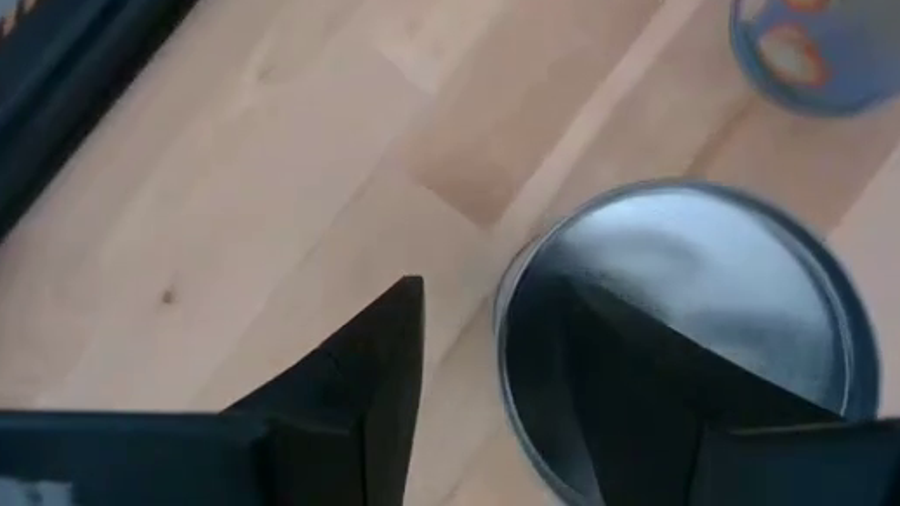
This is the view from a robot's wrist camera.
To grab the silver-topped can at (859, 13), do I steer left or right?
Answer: Right
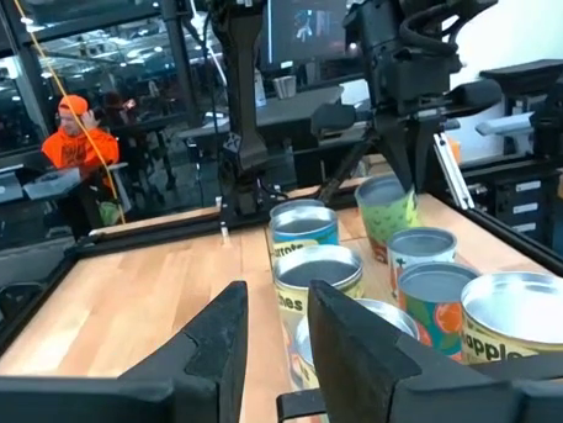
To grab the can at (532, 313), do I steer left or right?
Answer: Right
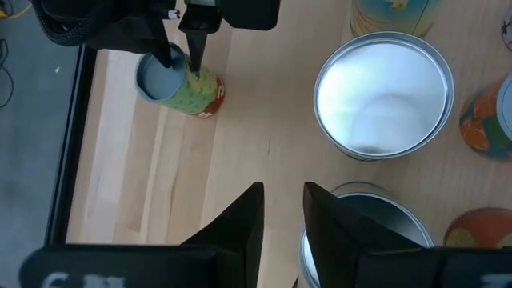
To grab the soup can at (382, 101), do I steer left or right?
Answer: Right
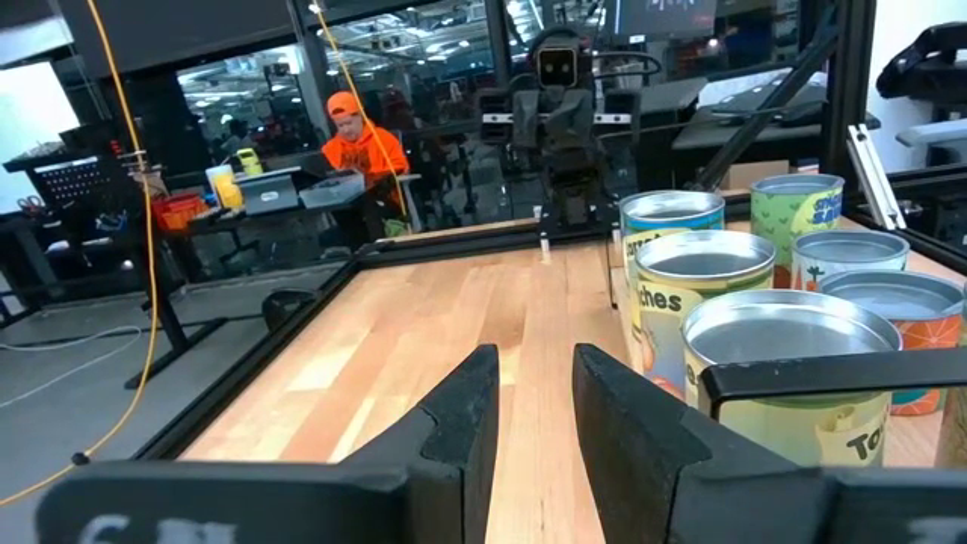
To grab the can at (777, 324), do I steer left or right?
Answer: Right
